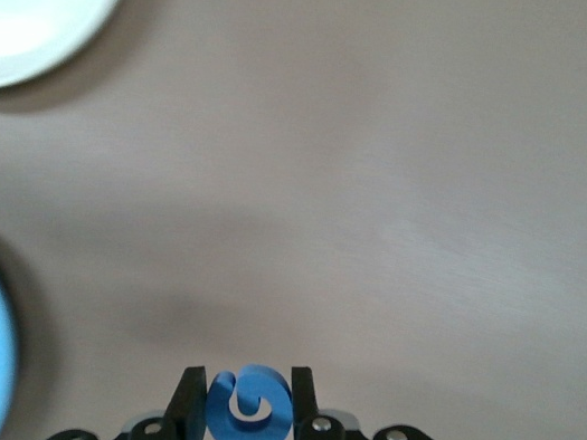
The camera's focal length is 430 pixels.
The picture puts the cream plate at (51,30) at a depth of 26.0 centimeters.
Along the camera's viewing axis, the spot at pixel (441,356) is 26.2 centimeters out.
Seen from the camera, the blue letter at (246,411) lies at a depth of 14.2 centimeters.
